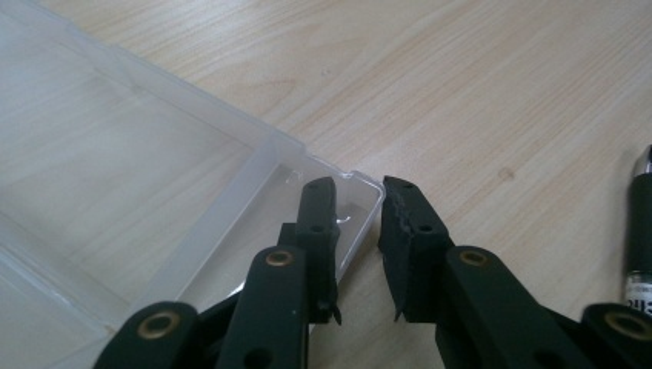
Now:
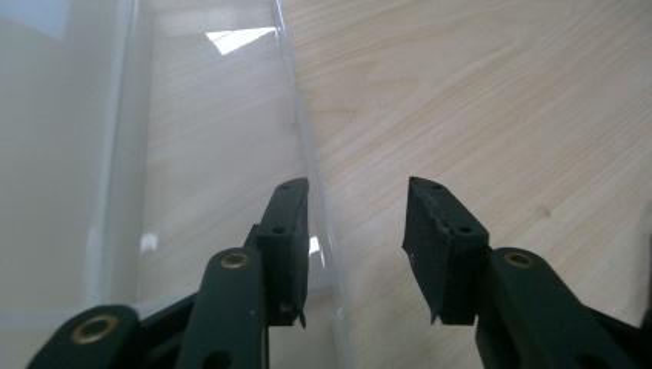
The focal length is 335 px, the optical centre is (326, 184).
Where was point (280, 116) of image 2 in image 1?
[211, 93]
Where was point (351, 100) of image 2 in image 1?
[290, 69]
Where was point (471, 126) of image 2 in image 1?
[425, 86]
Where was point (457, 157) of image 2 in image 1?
[409, 121]
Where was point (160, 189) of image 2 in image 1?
[76, 187]
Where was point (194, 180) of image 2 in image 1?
[114, 174]
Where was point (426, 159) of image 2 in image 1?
[374, 126]
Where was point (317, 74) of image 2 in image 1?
[252, 44]
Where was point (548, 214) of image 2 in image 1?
[512, 176]
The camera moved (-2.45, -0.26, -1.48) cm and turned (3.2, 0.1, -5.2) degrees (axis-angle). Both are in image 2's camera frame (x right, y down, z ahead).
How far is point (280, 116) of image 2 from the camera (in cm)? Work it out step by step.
Same point in image 1: (211, 93)
Lens distortion: small
With the camera's turn undone = (211, 93) rotated by (-3.2, -0.1, 5.2) degrees = (220, 103)
Disparity in x = 220 - 280 = -60 px
Pixels from centre = 220 - 326 = -106 px
Depth = (focal length · move right - pixels from centre · move ahead) / disparity = (335 · (-2.45) - (-106) · (-1.48)) / (-60) = (-820.75 - 156.88) / (-60) = -977.63 / (-60) = 16.3 cm
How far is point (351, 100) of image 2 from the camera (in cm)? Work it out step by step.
Same point in image 1: (290, 69)
Lens distortion: small
With the camera's turn undone = (290, 69) rotated by (-3.2, -0.1, 5.2) degrees = (300, 87)
Disparity in x = 300 - 351 = -51 px
Pixels from centre = 300 - 326 = -26 px
Depth = (focal length · move right - pixels from centre · move ahead) / disparity = (335 · (-2.45) - (-26) · (-1.48)) / (-51) = (-820.75 - 38.48) / (-51) = -859.23 / (-51) = 16.8 cm
